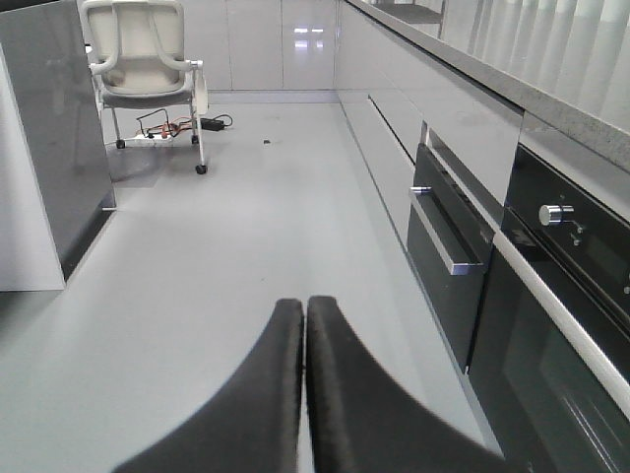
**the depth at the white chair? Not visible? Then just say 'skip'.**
~233 cm.

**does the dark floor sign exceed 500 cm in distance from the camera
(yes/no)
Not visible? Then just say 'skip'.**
skip

